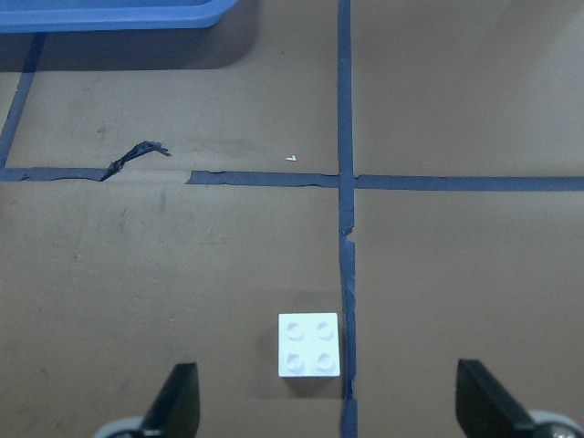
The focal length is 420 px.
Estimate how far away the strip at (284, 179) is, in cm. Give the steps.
Actual size ≈ 9.7 cm
Endpoints: (191, 177), (338, 181)
Size in the image = √((338 - 191)² + (181 - 177)²) = 147 px
Distance = focal length · actual size / size in the image = 420 · 9.7 / 147 = 27.7 cm
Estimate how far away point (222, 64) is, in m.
0.31
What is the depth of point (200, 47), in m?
0.32
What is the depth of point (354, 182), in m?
0.27
